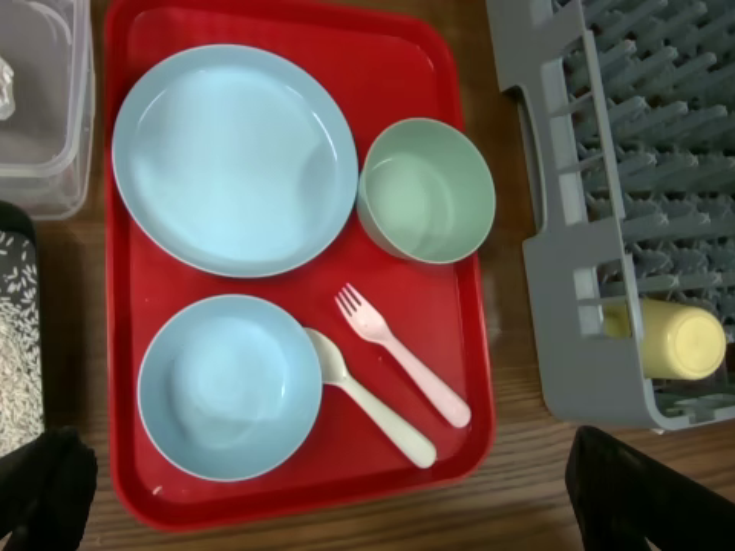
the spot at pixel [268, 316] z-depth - 34.5 centimetres.
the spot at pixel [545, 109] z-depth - 45.5 centimetres.
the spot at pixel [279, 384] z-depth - 37.0 centimetres.
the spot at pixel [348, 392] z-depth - 38.4 centimetres.
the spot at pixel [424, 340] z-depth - 42.9 centimetres.
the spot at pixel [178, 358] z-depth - 34.6 centimetres.
